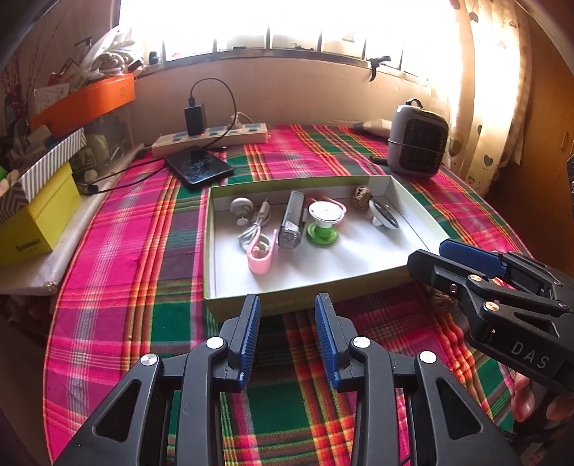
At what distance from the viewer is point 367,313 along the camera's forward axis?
0.171 m

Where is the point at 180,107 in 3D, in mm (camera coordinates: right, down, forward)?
(-278, -333, 471)

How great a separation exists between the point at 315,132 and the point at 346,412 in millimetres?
553

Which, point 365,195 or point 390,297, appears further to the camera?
point 365,195

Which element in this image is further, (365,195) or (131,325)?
(365,195)

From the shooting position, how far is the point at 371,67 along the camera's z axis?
48.9cm

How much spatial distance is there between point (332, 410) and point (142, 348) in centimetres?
15.2

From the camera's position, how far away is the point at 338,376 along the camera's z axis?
63mm

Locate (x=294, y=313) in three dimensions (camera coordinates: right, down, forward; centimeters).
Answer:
(0.6, 6.4, 17.0)

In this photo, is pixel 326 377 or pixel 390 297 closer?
pixel 326 377

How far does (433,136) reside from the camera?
12.05 inches

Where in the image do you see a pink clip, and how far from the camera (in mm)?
(261, 256), 197 mm

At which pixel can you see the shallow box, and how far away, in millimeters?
(305,290), 148 millimeters

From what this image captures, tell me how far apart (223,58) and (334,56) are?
0.297 metres

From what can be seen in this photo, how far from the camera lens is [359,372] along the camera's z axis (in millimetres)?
63

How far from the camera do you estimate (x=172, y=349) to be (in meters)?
0.139

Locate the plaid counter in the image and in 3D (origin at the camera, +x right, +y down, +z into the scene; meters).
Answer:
(124,250), at (-0.188, 0.018, 0.208)

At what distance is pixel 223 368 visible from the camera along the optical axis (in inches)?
2.58

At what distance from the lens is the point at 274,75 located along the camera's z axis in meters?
0.482

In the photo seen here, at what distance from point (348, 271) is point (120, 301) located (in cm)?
22.3
